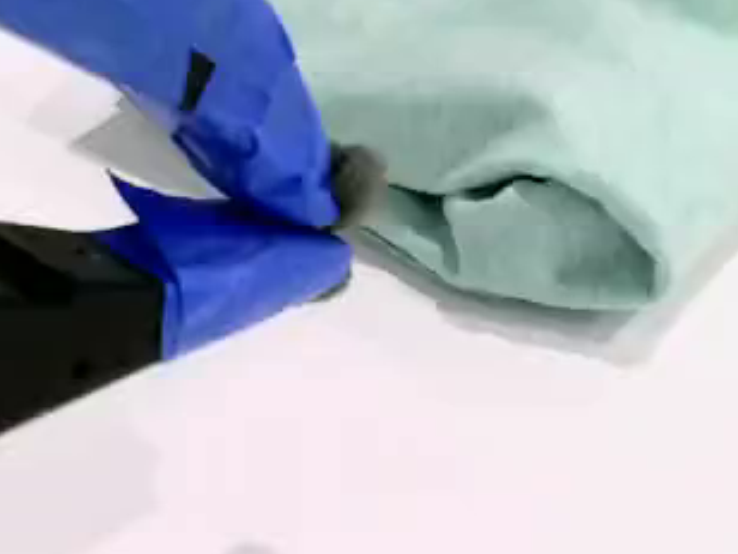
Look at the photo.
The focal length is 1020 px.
Can you measure the surface at 97,533 to the surface at 621,420? 8 centimetres
Give the depth of the surface at 667,519 relative to the camera. 14 centimetres
Let me check the distance from the surface at 561,490 to the surface at 303,536. 4 centimetres
So how far away from us is the surface at 75,497 in this picture? 15 centimetres
How long would a straight line from the surface at 75,497 to the surface at 667,519 be? 9 centimetres
Could you estimate how far the surface at 727,452 is from the camera? 15 centimetres
I want to know how far the surface at 303,536 is from the camera. 14 centimetres
How far into the scene is the surface at 621,420, counting from the camera? 15 centimetres
